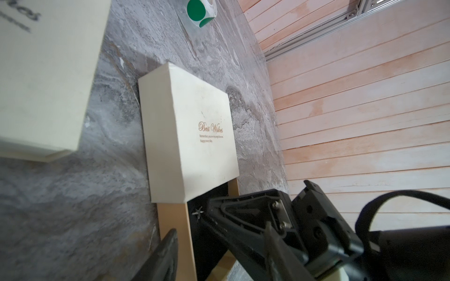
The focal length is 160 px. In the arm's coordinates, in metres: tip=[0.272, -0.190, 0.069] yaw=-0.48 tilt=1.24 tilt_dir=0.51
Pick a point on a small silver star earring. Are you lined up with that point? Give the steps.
Small silver star earring: pixel (197, 212)
Going straight down, the gripper lands at: (191, 231)
Error right in the picture ≈ 0.021 m
Error up in the picture ≈ 0.012 m
Picture right, in the arm's axes = (cos(yaw), sin(yaw)) = (cos(-0.48), sin(-0.48)) = (0.887, -0.462)
Picture up, in the arm's axes = (-sin(yaw), cos(yaw)) = (0.462, 0.887)
Move = error right · picture right + error up · picture up = 0.021 · (0.887, -0.462) + 0.012 · (0.462, 0.887) = (0.024, 0.001) m
Target = tip + move = (0.272, -0.190) + (0.024, 0.001) = (0.296, -0.189) m
Length of the move = √(0.024² + 0.001²) = 0.024 m
Lined up (within 0.02 m)? 0.024 ≥ 0.02, so no
